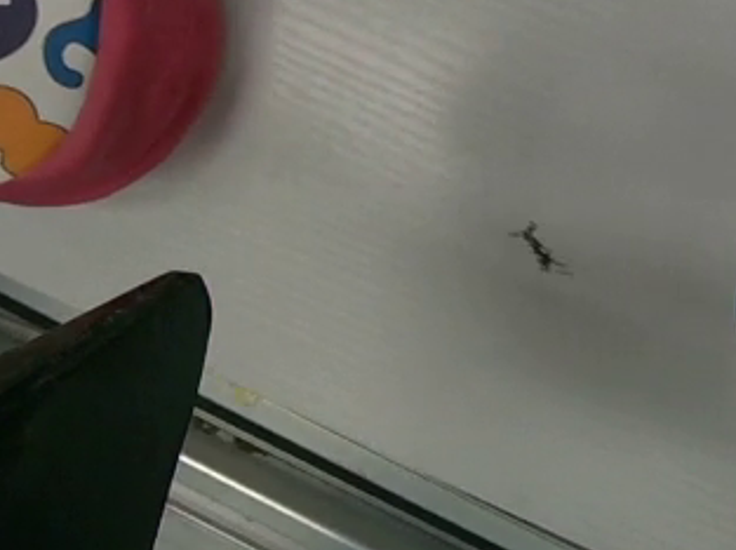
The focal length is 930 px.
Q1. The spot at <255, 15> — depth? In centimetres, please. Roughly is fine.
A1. around 22 centimetres

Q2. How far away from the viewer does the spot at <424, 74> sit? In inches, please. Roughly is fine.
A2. around 8 inches

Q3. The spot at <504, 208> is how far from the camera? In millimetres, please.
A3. around 217 millimetres

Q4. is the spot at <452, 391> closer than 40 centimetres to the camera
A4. yes

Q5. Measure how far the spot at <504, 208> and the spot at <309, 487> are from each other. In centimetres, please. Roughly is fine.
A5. around 10 centimetres

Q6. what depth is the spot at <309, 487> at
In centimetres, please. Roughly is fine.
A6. around 27 centimetres

